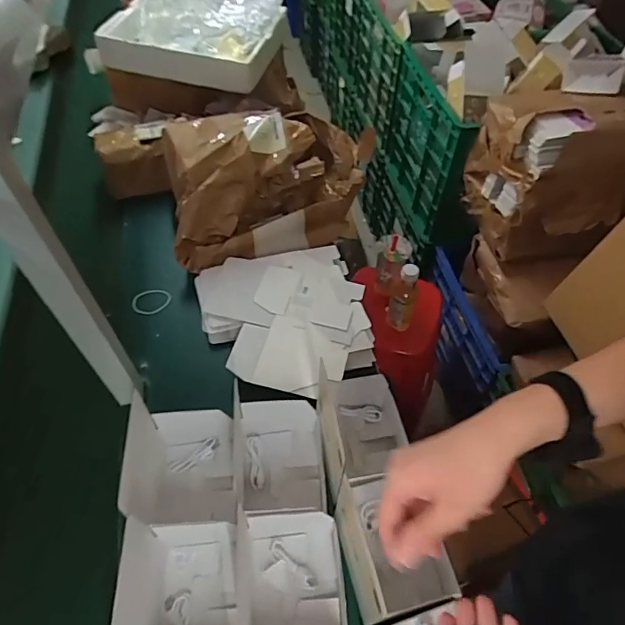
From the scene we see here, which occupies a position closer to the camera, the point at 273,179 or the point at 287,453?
the point at 287,453

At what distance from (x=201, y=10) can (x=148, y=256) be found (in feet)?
2.12

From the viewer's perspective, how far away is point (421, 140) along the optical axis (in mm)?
1476

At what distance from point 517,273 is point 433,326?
0.25m

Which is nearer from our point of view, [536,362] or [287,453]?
[287,453]

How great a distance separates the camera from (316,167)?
3.362 ft

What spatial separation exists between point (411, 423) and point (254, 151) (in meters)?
1.13

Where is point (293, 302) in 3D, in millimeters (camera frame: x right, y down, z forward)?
(-35, -19, 871)

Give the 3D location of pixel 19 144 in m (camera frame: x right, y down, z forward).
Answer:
(-0.785, -0.451, 1.248)

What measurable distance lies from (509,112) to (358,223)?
1.14 meters

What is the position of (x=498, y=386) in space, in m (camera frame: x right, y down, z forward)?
(0.492, 0.195, 1.232)

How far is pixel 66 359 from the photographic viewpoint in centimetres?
76.6

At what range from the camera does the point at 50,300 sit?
1.844 feet

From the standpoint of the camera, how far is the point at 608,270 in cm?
92.3

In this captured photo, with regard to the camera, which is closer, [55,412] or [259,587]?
[259,587]

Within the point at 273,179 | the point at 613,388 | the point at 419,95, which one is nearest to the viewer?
the point at 613,388

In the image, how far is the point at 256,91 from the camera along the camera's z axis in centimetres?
120.1

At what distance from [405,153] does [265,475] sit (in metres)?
1.27

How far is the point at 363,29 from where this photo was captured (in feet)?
6.29

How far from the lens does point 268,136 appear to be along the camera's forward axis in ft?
3.02

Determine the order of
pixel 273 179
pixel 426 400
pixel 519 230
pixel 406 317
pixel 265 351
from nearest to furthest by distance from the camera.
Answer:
pixel 265 351 → pixel 273 179 → pixel 519 230 → pixel 406 317 → pixel 426 400

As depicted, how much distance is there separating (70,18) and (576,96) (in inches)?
64.34

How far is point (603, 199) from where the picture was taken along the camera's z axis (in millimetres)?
1038
